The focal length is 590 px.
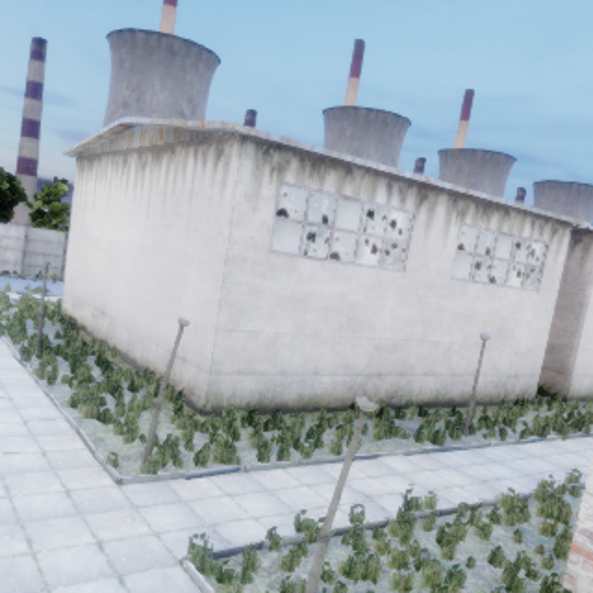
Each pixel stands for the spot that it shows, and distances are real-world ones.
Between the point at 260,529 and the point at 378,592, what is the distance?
244 centimetres

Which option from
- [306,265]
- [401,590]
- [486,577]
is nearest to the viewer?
[401,590]

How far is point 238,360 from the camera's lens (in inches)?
678

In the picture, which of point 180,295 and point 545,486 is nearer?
point 545,486

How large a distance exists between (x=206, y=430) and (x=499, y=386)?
1426 cm

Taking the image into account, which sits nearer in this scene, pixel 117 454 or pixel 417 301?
pixel 117 454

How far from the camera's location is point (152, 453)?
44.4ft

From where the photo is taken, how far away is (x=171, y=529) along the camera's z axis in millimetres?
10170

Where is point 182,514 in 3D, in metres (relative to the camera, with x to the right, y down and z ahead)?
(-2.14, 4.07, 10.79)

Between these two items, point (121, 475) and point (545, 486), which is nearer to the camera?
point (121, 475)

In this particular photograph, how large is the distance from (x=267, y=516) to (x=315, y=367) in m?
8.01

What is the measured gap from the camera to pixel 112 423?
1501 cm

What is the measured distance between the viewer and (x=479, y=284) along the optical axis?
23.0 metres

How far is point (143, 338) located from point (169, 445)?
763 cm

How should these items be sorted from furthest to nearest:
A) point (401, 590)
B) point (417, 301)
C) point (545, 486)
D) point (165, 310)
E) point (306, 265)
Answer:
point (417, 301)
point (165, 310)
point (306, 265)
point (545, 486)
point (401, 590)

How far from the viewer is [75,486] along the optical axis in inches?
441

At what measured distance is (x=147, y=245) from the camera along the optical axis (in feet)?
69.4

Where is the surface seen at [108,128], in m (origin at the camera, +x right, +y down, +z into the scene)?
(-7.53, -6.63, 23.73)

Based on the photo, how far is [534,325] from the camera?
25.5 meters

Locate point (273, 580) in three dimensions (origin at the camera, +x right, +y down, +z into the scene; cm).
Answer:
(-38, 448, 909)

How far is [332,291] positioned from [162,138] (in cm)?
812

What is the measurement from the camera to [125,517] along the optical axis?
10288 millimetres

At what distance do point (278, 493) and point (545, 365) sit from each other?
816 inches
